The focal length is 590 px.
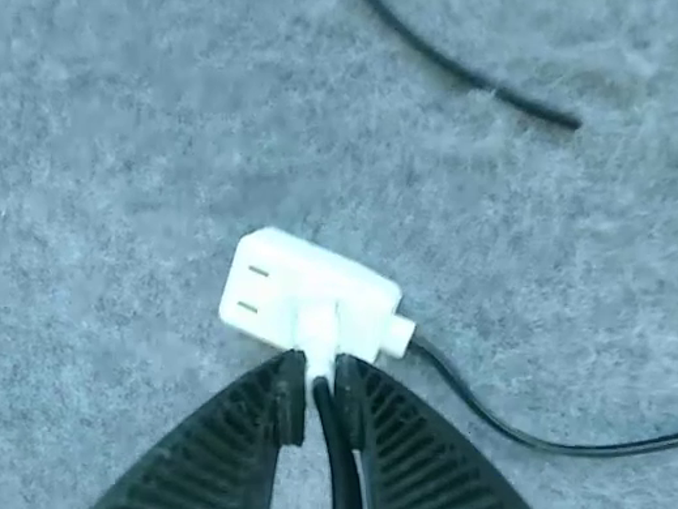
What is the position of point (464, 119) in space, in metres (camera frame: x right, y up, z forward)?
(0.035, 0.038, 0.166)

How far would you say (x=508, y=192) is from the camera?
0.541ft

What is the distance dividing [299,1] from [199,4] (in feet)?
0.11

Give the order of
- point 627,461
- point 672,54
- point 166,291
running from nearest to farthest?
1. point 672,54
2. point 627,461
3. point 166,291

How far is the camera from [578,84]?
154 millimetres

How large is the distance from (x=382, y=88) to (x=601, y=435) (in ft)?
0.39

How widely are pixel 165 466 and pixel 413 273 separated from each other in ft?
0.34

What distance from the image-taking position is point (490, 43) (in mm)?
160

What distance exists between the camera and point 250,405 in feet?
0.35

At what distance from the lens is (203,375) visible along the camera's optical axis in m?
0.21

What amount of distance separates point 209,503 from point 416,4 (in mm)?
137

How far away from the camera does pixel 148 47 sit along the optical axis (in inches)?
7.65

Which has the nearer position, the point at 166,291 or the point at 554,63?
the point at 554,63

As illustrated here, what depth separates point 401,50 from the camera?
16.8cm

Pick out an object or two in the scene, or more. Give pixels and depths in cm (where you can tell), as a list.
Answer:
- white outlet block (269, 286): 17.6 cm
- grey carpet (84, 110): 20.7 cm
- small white plug (316, 336)

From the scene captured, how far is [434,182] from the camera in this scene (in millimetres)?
172

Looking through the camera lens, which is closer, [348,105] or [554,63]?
[554,63]

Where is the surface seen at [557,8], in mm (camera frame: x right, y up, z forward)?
(57, 64, 153)
